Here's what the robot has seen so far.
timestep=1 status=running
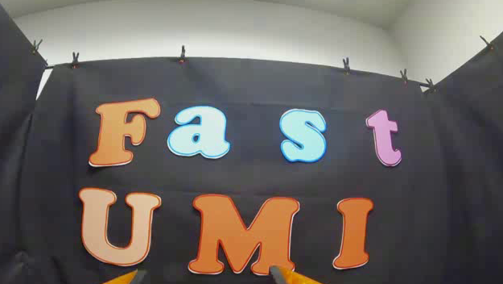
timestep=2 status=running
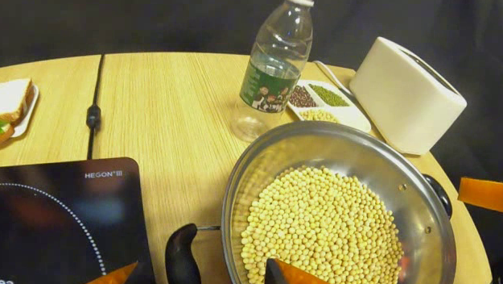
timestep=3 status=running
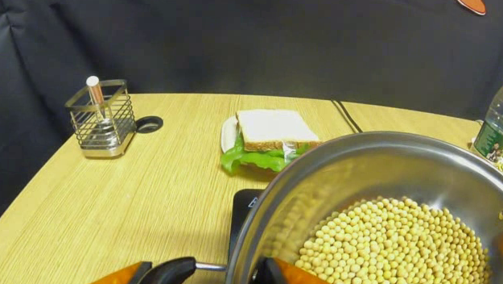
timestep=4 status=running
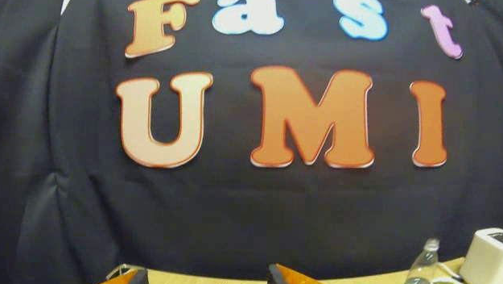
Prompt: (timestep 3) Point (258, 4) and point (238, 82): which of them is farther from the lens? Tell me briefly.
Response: Point (238, 82), it's more distant.

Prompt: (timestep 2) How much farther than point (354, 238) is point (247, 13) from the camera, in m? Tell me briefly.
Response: Looks like 0.231 m.

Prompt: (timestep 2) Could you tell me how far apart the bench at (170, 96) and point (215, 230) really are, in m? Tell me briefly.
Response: Estimated: 0.234 m.

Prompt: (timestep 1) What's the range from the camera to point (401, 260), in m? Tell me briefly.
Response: About 0.710 m from the camera.

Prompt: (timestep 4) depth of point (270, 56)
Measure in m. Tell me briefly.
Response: Point (270, 56) sits about 0.673 m away.

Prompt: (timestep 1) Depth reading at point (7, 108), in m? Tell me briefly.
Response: It's roughly 0.616 m from the lens.

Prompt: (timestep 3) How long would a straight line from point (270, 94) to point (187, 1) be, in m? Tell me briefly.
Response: Straight line: 0.307 m.

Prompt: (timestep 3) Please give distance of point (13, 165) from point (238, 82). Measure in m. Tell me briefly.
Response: Estimated: 0.642 m.

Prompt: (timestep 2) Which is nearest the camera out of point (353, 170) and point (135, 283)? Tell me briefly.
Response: That would be point (135, 283).

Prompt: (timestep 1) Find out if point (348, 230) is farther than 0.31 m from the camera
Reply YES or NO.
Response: YES

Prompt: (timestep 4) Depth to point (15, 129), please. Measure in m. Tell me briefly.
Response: Estimated at 0.539 m.

